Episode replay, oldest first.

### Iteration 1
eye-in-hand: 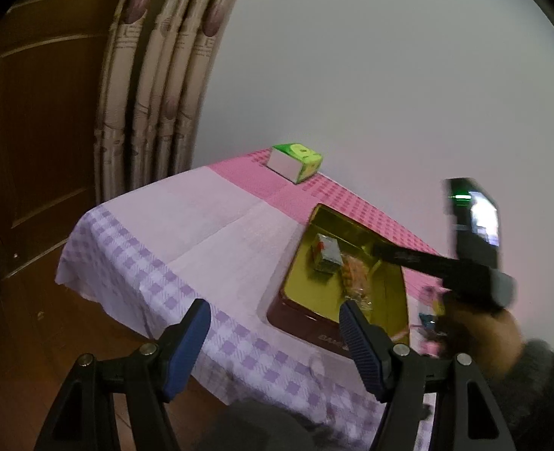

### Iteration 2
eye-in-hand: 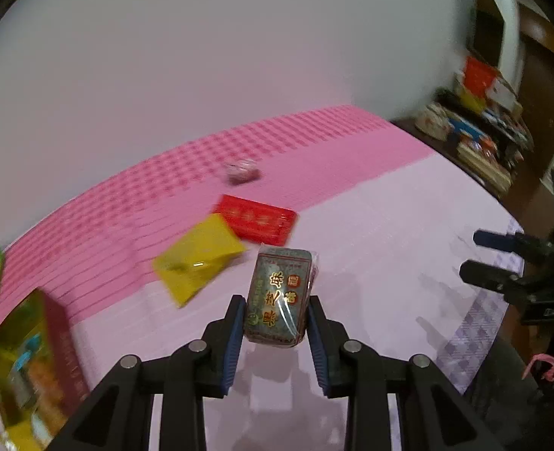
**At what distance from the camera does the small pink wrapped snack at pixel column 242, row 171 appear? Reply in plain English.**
As far as I can tell, the small pink wrapped snack at pixel column 242, row 171 is 0.326 metres from the camera.

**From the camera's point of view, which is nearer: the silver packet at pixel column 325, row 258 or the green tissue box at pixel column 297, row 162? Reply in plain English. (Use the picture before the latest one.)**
From the camera's viewpoint, the closer of the silver packet at pixel column 325, row 258 and the green tissue box at pixel column 297, row 162 is the silver packet.

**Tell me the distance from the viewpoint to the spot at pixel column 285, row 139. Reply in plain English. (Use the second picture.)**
The spot at pixel column 285, row 139 is at a depth of 0.427 metres.

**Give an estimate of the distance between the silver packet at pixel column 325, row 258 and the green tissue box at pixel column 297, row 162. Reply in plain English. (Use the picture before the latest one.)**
Straight-line distance, the silver packet at pixel column 325, row 258 to the green tissue box at pixel column 297, row 162: 0.281 metres.

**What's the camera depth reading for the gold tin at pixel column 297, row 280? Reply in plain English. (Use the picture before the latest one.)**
The depth of the gold tin at pixel column 297, row 280 is 0.315 metres.

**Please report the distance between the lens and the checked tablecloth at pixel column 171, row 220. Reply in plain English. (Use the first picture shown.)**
The depth of the checked tablecloth at pixel column 171, row 220 is 0.319 metres.

